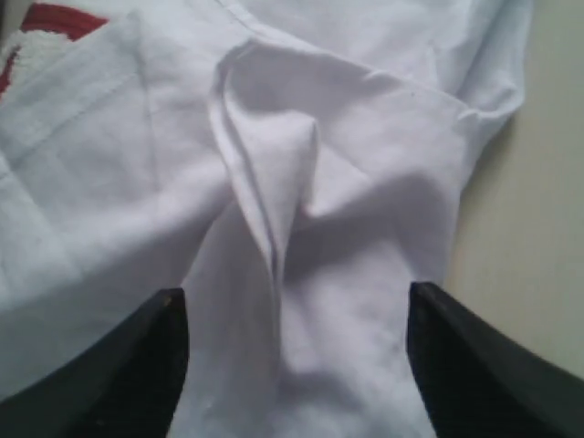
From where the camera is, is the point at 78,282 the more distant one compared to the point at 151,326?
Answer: Yep
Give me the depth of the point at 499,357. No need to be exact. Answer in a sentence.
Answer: Along the camera's viewing axis, the point at 499,357 is 3 in out.
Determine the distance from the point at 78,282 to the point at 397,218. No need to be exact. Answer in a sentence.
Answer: A string stretched from the point at 78,282 to the point at 397,218 would measure 4 in.
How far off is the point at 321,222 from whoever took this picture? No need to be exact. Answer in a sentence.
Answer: The distance between the lens and the point at 321,222 is 6 in.
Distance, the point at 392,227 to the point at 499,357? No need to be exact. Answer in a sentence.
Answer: Measured point to point, the point at 392,227 and the point at 499,357 are 3 in apart.
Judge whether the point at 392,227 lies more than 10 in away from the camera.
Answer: Nope
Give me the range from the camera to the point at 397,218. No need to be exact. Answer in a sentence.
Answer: The range from the camera to the point at 397,218 is 6 in.
